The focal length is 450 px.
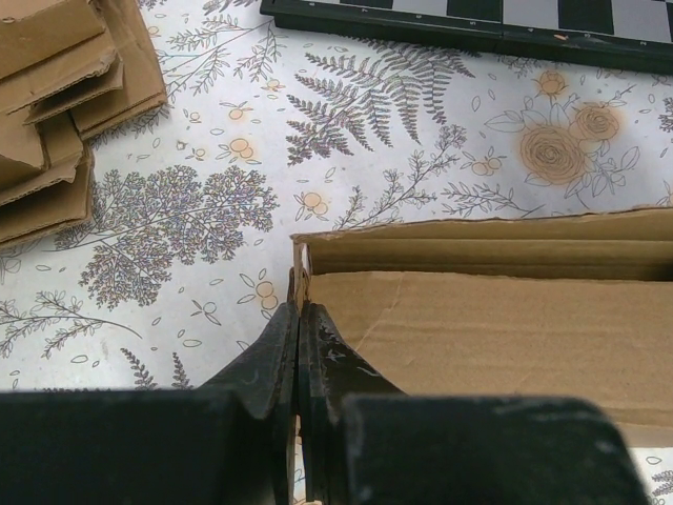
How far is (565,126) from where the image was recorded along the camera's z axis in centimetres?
29.8

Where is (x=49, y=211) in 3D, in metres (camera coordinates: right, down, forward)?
(-0.148, -0.021, 0.223)

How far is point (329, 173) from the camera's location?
277 millimetres

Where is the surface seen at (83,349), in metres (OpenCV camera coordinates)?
(-0.135, 0.052, 0.232)

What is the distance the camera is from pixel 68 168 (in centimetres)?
21.8

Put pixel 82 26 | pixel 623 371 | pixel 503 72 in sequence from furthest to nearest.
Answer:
pixel 503 72
pixel 82 26
pixel 623 371

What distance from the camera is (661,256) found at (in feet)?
0.590

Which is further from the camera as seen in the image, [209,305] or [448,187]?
[448,187]

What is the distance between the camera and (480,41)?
30.5 centimetres

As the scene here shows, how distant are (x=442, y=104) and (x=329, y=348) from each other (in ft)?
0.795

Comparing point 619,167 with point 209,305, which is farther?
point 619,167

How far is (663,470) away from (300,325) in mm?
219

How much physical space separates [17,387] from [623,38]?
414 millimetres

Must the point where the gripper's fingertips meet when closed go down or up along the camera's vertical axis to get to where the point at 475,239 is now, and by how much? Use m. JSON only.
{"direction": "up", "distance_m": 0.025}

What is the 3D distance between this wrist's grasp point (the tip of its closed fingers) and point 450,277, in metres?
0.055

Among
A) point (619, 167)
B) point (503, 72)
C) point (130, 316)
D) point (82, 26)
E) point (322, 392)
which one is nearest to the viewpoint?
point (322, 392)

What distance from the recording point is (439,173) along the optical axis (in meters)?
0.281

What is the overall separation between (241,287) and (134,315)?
60 millimetres

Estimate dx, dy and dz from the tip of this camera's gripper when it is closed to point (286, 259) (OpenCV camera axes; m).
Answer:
(-0.018, -0.016, 0.107)

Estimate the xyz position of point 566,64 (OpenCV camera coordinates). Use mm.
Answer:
(156, -128, 316)

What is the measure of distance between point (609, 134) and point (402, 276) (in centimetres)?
21.7

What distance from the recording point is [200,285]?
24.8 centimetres

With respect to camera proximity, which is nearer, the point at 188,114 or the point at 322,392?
the point at 322,392

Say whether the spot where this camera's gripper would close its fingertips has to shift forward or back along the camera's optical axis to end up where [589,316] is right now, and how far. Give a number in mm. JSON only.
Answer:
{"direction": "forward", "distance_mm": 20}

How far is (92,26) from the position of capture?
263 mm

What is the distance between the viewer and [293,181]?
0.899 feet

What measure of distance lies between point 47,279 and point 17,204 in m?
0.045
